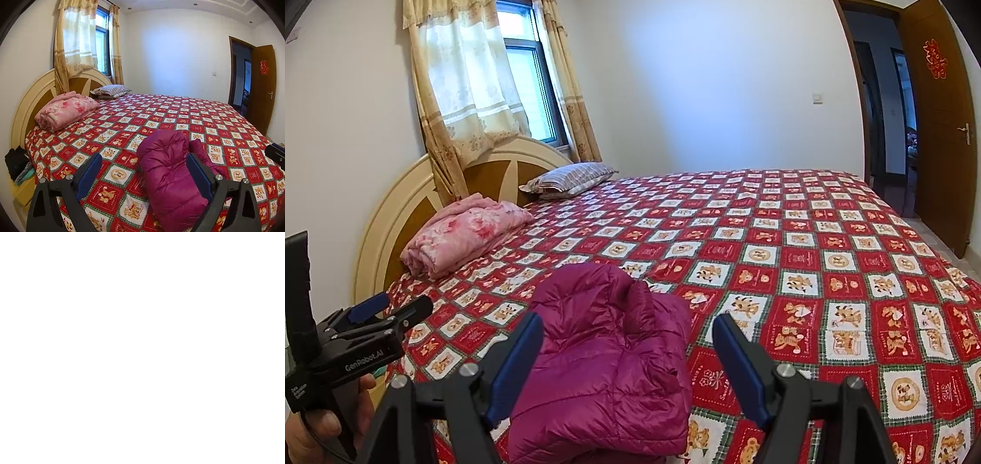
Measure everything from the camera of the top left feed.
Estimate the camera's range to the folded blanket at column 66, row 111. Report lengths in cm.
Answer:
I'd estimate 65.4 centimetres.
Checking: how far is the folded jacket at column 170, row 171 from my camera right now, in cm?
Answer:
About 28.2 centimetres.
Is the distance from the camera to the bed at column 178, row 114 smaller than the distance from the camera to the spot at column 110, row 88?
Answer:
Yes.
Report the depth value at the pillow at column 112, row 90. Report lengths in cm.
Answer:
Its depth is about 139.7 centimetres.
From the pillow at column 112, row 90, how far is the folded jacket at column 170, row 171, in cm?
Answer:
Looks like 135.4 centimetres.
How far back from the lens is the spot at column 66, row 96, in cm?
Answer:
It's 85.5 centimetres away.
